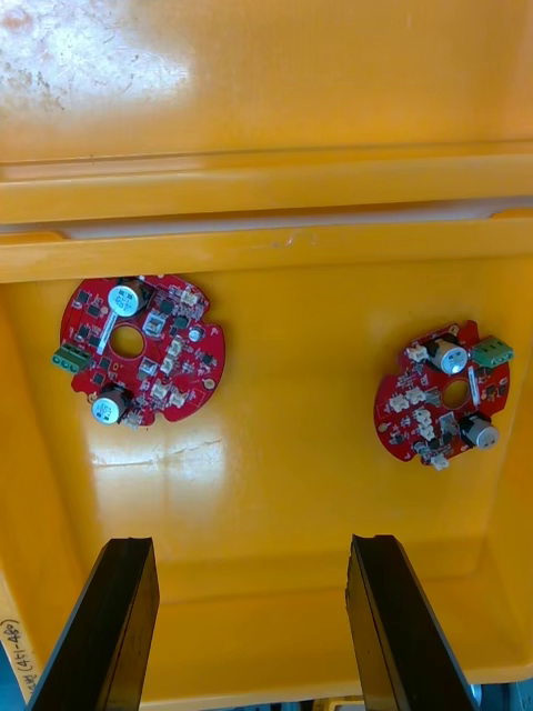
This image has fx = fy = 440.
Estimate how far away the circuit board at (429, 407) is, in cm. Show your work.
True size ≈ 8.8 cm
Edge pixels: (391, 453), (486, 339)
Size in the image = √((486 - 391)² + (453 - 339)²) = 148 px
Distance from the camera = focal length × true size / size in the image = 440 × 8.8 / 148 = 26.2 cm
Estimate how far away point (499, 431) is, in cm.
28.5
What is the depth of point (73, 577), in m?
0.31
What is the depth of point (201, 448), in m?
0.28
